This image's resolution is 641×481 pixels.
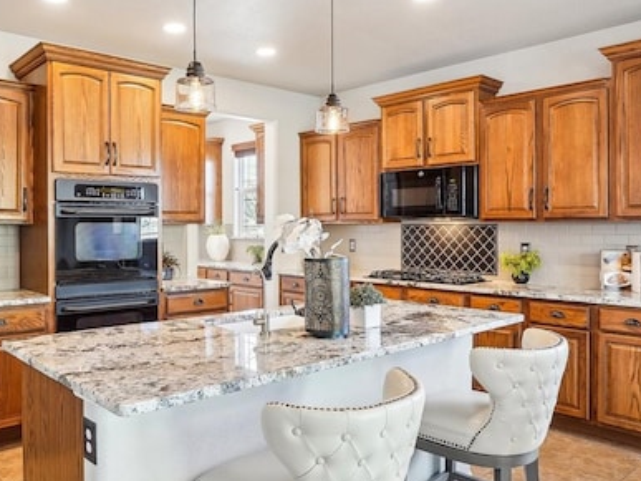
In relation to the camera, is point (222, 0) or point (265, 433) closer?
point (265, 433)

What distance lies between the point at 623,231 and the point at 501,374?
2.77 metres

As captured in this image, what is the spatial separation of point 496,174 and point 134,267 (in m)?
2.83

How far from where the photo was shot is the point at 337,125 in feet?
9.90

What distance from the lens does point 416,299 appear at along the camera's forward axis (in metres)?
4.75

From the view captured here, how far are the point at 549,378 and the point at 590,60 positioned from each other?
10.1ft

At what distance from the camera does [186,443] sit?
181 centimetres

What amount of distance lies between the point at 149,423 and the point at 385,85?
15.3 ft

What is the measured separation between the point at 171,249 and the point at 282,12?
2.49 meters

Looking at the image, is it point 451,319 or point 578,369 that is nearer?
point 451,319

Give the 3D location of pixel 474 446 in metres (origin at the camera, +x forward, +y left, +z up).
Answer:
(2.26, -0.56, -0.77)

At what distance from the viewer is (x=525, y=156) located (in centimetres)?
450

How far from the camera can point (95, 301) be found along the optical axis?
12.2 ft

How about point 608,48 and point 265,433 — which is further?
point 608,48

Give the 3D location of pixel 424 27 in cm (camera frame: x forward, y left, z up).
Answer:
(414, -71, 149)

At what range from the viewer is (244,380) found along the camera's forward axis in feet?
5.28

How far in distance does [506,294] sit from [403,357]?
5.94 feet

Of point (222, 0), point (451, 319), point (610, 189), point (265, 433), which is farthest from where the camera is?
point (610, 189)

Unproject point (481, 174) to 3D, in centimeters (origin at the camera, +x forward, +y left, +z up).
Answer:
(474, -124, 52)

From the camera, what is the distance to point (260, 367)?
174cm

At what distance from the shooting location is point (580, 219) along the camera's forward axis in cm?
432

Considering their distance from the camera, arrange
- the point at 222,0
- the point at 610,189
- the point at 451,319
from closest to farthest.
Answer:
the point at 451,319 < the point at 222,0 < the point at 610,189

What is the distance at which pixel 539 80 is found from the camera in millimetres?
4710
